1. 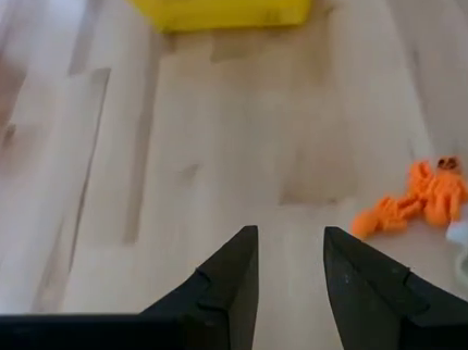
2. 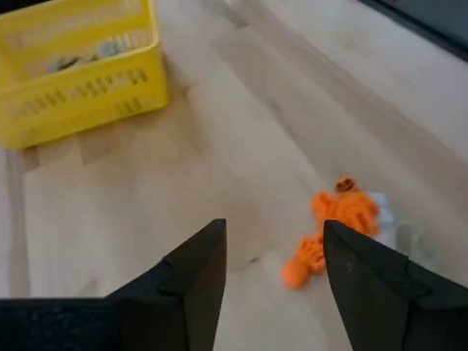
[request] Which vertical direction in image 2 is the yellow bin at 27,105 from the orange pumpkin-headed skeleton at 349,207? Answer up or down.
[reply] up
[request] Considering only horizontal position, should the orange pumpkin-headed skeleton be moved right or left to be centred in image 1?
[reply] left
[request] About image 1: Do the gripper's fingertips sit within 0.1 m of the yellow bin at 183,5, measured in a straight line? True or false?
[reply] false
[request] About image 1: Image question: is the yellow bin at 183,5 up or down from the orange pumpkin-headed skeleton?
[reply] up
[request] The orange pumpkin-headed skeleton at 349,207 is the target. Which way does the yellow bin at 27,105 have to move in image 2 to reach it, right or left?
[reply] right
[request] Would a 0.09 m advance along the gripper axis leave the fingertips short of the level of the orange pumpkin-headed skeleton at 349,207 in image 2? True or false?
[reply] false
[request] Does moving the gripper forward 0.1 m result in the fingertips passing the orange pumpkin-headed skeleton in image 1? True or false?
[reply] true
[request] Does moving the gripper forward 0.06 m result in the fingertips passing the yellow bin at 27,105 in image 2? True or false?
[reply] false
